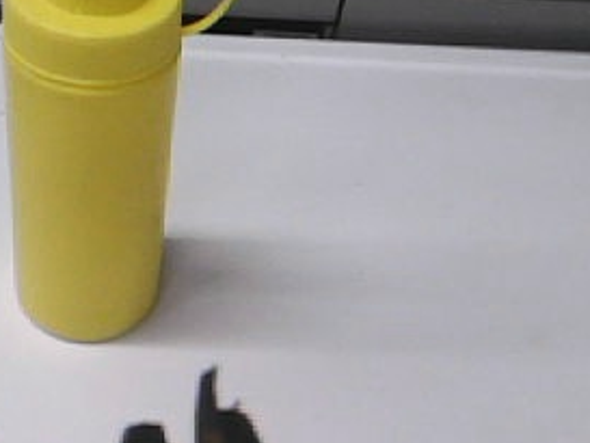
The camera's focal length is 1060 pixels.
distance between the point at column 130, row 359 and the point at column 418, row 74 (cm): 26.0
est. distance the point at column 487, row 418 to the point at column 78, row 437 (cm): 17.0
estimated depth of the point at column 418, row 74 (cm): 61.6
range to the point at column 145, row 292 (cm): 44.6
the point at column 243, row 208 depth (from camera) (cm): 52.1
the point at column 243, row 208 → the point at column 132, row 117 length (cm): 16.8
